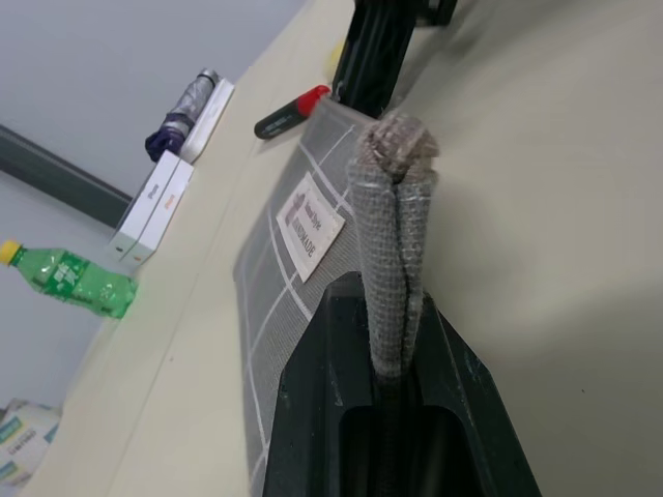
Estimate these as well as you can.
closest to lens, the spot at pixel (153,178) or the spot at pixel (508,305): spot at pixel (508,305)
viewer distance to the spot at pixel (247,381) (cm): 18.1
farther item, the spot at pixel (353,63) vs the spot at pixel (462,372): spot at pixel (353,63)
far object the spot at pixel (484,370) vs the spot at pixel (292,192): spot at pixel (292,192)
